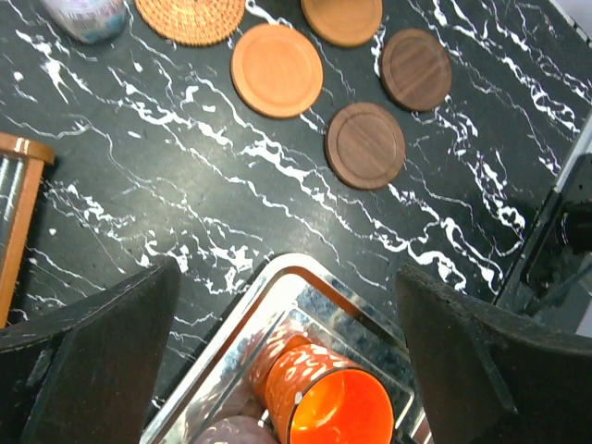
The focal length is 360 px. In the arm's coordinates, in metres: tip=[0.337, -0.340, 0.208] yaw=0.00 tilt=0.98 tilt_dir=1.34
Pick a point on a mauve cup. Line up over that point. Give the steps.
Mauve cup: pixel (237, 429)
Where the gripper would land: (221, 258)
Gap right in the image ≈ 0.016 m
Gap up in the image ≈ -0.151 m
Image right, in the arm's axes = (cos(yaw), sin(yaw)) = (cos(0.00), sin(0.00)) = (1.000, 0.000)
Image up, in the arm's axes = (-sin(yaw), cos(yaw)) = (0.000, 1.000)
Move = gap right × image right + gap up × image up = 0.016 × (1.000, 0.000) + (-0.151) × (0.000, 1.000) = (0.016, -0.151) m
Target = tip + move = (0.337, -0.340) + (0.016, -0.151) = (0.353, -0.491) m
Length of the move = √(0.016² + (-0.151)²) = 0.152 m
Lined up before the move (within 0.02 m)? 0.152 ≥ 0.02, so no
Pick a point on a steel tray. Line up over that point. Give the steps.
Steel tray: pixel (294, 289)
Where the gripper would land: (221, 258)
Gap right in the image ≈ 0.070 m
Gap up in the image ≈ -0.029 m
Image right, in the arm's axes = (cos(yaw), sin(yaw)) = (cos(0.00), sin(0.00)) = (1.000, 0.000)
Image up, in the arm's axes = (-sin(yaw), cos(yaw)) = (0.000, 1.000)
Move = gap right × image right + gap up × image up = 0.070 × (1.000, 0.000) + (-0.029) × (0.000, 1.000) = (0.070, -0.029) m
Target = tip + move = (0.337, -0.340) + (0.070, -0.029) = (0.407, -0.369) m
Length of the move = √(0.070² + (-0.029)²) = 0.076 m
Lined up before the move (within 0.02 m)? 0.076 ≥ 0.02, so no
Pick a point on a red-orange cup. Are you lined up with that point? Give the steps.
Red-orange cup: pixel (324, 400)
Where the gripper would land: (221, 258)
Gap right in the image ≈ 0.096 m
Gap up in the image ≈ -0.132 m
Image right, in the arm's axes = (cos(yaw), sin(yaw)) = (cos(0.00), sin(0.00)) = (1.000, 0.000)
Image up, in the arm's axes = (-sin(yaw), cos(yaw)) = (0.000, 1.000)
Move = gap right × image right + gap up × image up = 0.096 × (1.000, 0.000) + (-0.132) × (0.000, 1.000) = (0.096, -0.132) m
Target = tip + move = (0.337, -0.340) + (0.096, -0.132) = (0.433, -0.472) m
Length of the move = √(0.096² + (-0.132)²) = 0.163 m
Lined up (within 0.02 m)? 0.163 ≥ 0.02, so no
